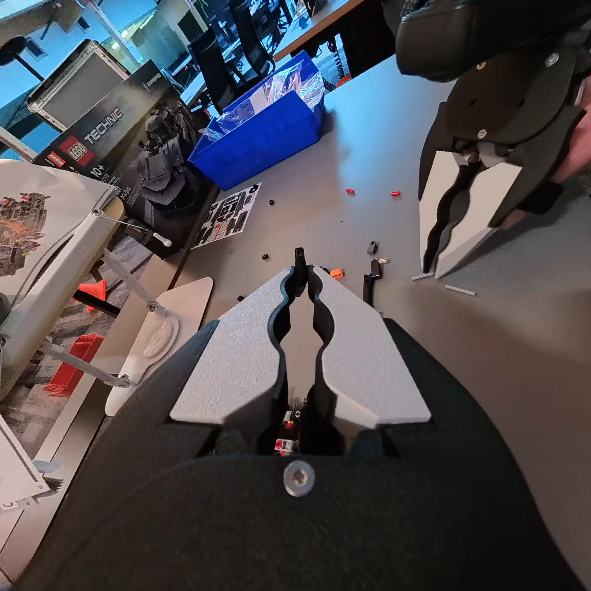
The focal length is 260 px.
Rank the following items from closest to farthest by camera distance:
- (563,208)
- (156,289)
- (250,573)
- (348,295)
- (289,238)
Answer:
1. (250,573)
2. (348,295)
3. (563,208)
4. (289,238)
5. (156,289)

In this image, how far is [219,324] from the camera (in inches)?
3.67

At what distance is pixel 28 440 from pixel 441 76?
325.4 cm

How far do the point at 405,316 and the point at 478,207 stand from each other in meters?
0.103

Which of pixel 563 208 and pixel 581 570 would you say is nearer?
pixel 581 570

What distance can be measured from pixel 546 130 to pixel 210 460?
0.232 meters

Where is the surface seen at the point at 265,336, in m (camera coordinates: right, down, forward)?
(-0.010, 0.014, 0.087)

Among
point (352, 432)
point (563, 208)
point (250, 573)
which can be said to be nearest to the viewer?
point (250, 573)

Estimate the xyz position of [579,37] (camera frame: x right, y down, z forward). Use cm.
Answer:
(14.8, -13.4, 13.4)

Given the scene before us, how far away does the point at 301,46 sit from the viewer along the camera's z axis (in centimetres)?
143.7

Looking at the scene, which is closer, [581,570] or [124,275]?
[581,570]

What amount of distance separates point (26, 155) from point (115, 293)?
4655 millimetres

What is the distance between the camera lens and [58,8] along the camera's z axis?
16.064 ft

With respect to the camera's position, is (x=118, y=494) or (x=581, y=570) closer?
(x=118, y=494)

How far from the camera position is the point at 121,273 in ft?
1.361

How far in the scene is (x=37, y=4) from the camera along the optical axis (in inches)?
176.56

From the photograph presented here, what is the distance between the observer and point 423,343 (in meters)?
0.220

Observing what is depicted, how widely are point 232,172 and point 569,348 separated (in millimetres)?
629

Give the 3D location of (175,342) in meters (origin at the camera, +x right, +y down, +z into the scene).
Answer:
(-0.184, 0.074, 0.410)

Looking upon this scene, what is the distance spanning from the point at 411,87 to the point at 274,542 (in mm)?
611

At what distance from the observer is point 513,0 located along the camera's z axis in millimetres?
110

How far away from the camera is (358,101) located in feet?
1.754

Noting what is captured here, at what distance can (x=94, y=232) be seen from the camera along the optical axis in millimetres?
340
